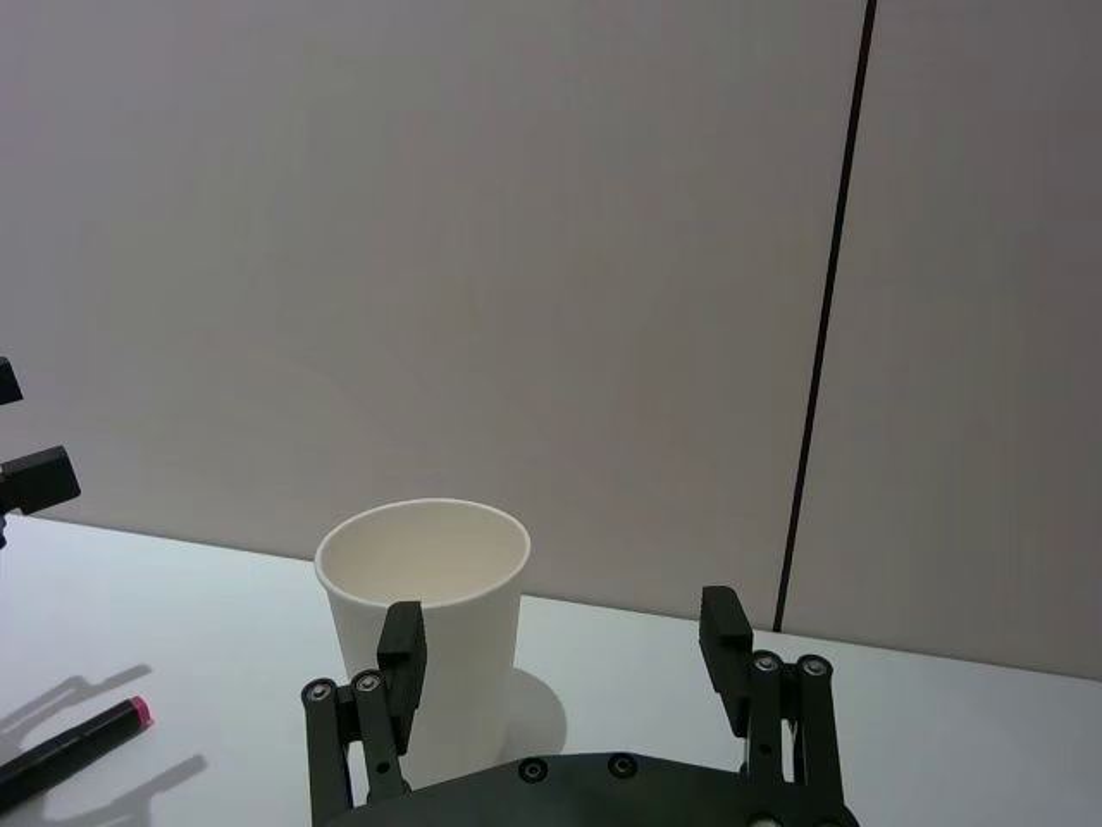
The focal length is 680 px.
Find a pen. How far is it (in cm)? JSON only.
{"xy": [74, 746], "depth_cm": 30.8}
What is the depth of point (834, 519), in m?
0.373
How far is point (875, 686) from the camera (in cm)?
35.6
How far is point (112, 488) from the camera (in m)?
0.507
